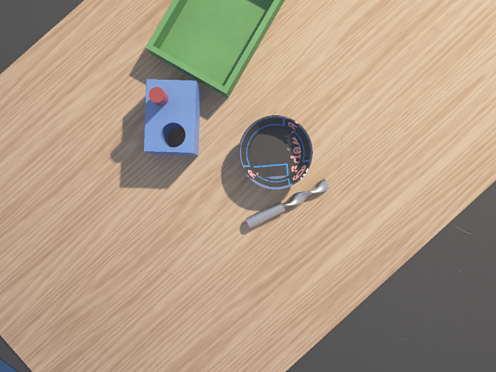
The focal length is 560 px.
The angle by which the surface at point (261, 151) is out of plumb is 90°.
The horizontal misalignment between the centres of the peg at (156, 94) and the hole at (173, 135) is 3.9 centimeters.
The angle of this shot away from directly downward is 2°.
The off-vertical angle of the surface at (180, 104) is 90°.
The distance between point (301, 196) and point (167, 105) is 16.8 centimeters.
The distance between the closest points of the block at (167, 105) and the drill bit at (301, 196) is 8.4 centimeters.
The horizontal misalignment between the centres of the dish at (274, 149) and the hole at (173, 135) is 10.4 centimeters.
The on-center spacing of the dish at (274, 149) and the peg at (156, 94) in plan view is 12.7 centimeters.
